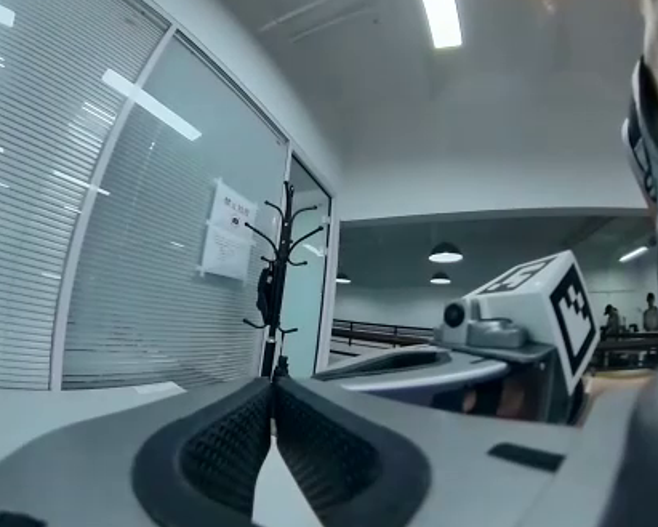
What's the depth to point (114,245) in millimeters?
625
What is the depth value of point (122,305) in millimeters?
655
Need depth of point (370,175) from the camera. Give it in millimeters.
2588
How far is point (252,82) from where the picture was taken in millimeters?
1280
Find the depth of point (189,380). Give it in millimeters.
919
Which is more close to camera, point (184,191) or point (274,189)?
point (184,191)
